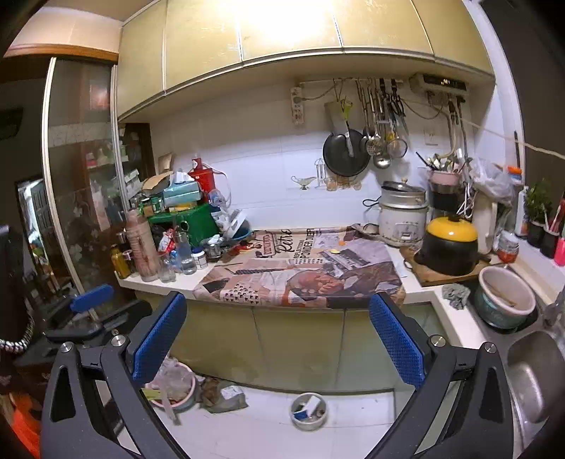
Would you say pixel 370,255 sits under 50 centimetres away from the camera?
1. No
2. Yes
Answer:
1
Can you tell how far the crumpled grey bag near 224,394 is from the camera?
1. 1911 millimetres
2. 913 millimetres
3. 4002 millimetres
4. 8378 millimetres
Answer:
2
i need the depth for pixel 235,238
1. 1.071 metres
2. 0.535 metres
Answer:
1
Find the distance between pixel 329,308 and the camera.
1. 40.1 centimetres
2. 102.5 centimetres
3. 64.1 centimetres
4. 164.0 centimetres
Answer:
3
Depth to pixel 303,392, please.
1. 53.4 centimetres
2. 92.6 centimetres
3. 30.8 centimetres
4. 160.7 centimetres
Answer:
2
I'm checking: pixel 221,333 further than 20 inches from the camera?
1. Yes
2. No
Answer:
1
